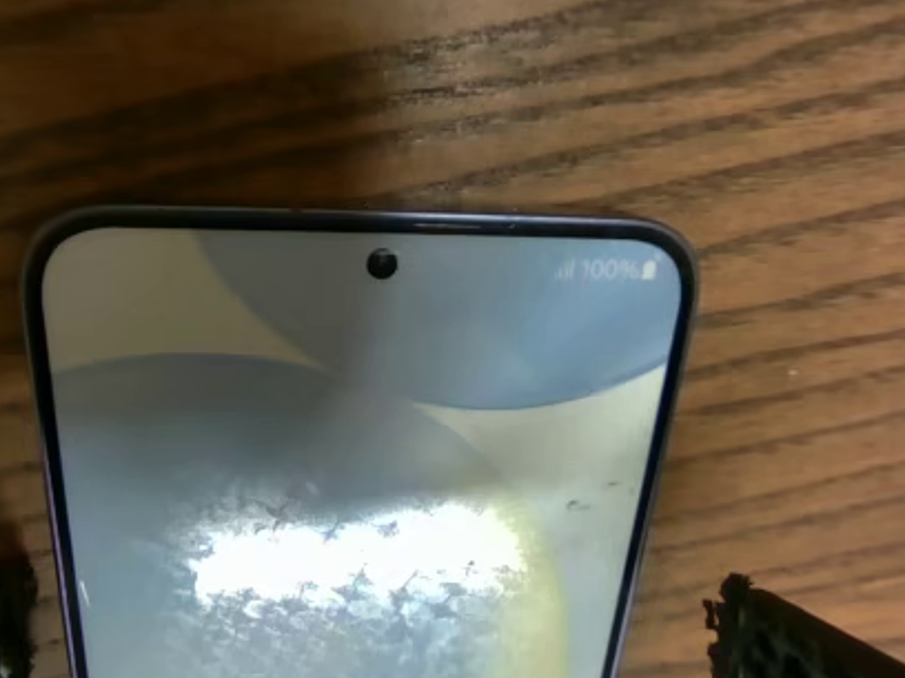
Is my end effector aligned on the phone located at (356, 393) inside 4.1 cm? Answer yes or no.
Yes.

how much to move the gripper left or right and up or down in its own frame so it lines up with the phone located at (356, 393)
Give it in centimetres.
left by 0.2, up by 2.8

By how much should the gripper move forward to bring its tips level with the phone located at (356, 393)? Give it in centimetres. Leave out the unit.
1.0

